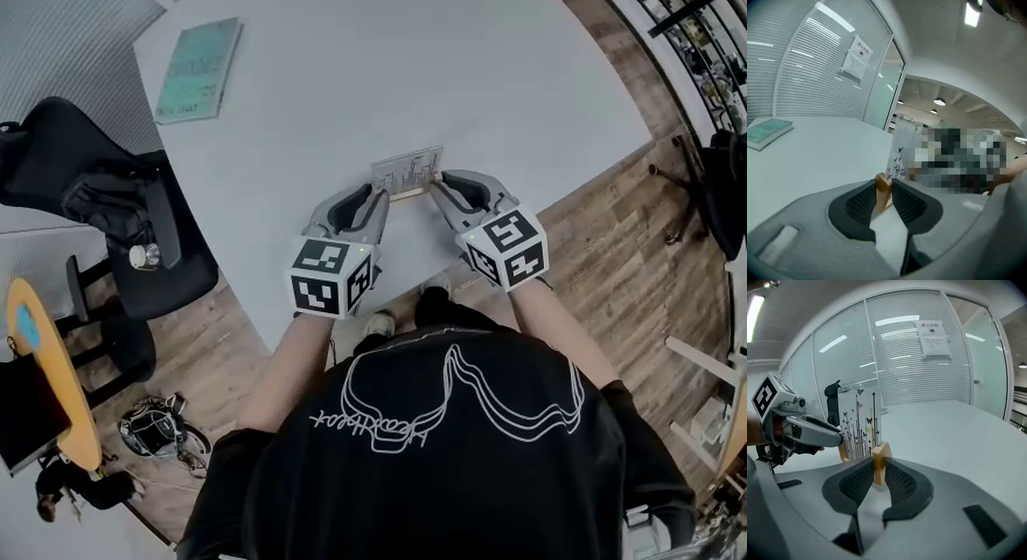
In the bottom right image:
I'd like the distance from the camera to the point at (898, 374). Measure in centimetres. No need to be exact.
84 cm

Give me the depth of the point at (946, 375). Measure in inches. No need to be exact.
29 in

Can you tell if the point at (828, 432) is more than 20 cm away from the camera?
no

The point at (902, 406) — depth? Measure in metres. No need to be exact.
0.81 m

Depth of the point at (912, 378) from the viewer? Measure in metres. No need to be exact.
0.82 m

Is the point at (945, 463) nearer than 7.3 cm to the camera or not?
no

